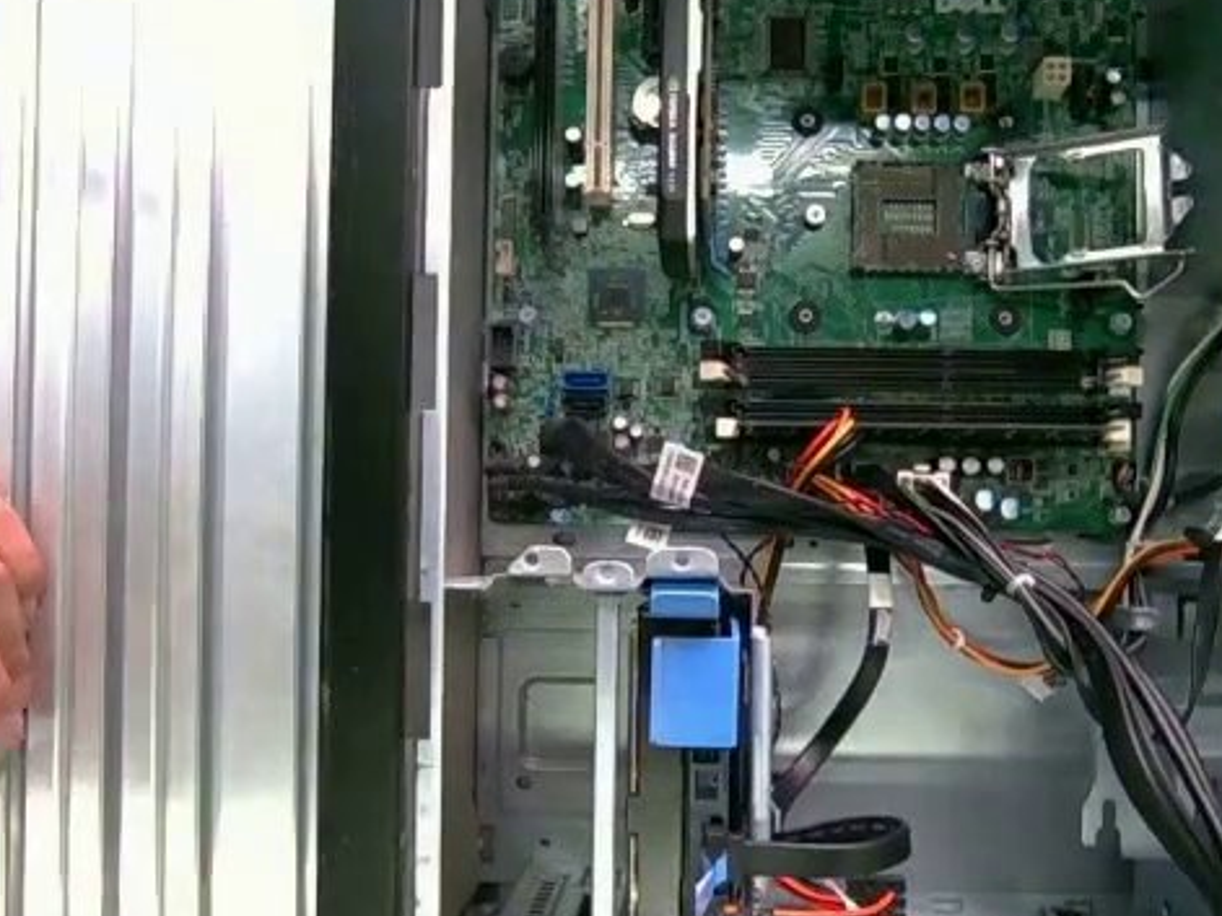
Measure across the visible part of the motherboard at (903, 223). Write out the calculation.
True size ≈ 24.1 cm
Endpoints: (491, 213), (1148, 229)
Size in the image = sqrt((1148 - 491)^2 + (229 - 213)^2) = 657 px
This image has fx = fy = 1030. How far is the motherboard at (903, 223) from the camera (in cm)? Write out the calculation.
Depth = focal length * true size / size in the image = 1030 * 24.1 / 657 = 37.8 cm
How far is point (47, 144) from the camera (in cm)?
41.4
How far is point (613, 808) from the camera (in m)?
0.249
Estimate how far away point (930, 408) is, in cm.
37.5
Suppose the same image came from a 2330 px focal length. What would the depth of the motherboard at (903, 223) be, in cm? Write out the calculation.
Depth = focal length * true size / size in the image = 2330 * 24.1 / 657 = 85.5 cm
